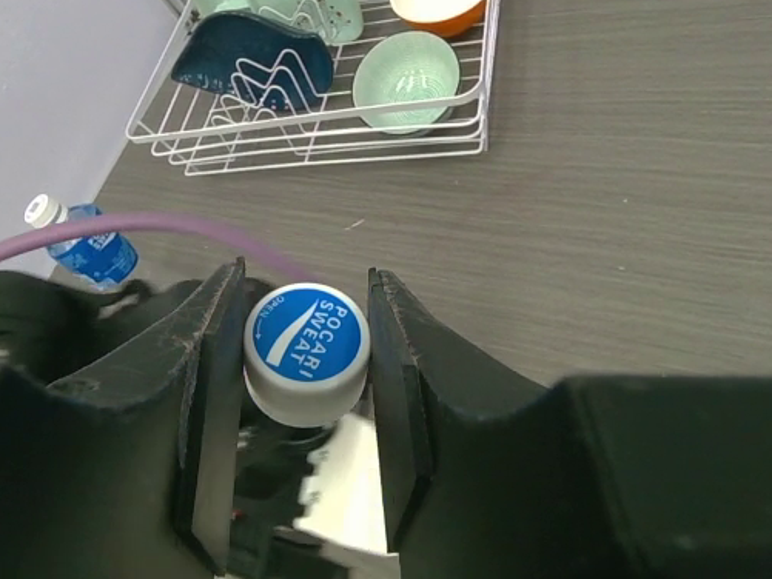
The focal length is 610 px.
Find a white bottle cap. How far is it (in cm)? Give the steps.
Location: (307, 334)
Opposite edges: (306, 284), (306, 427)
Apparent size = 427 − 284 = 143 px
Real size ≈ 3.1 cm
Distance from the camera = focal length × real size ÷ apparent size = 610 × 3.1 ÷ 143 = 13.2 cm
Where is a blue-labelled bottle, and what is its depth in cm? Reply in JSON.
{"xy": [105, 257], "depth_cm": 56.0}
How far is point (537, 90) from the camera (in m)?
0.61
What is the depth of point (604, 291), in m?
0.48
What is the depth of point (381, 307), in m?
0.13
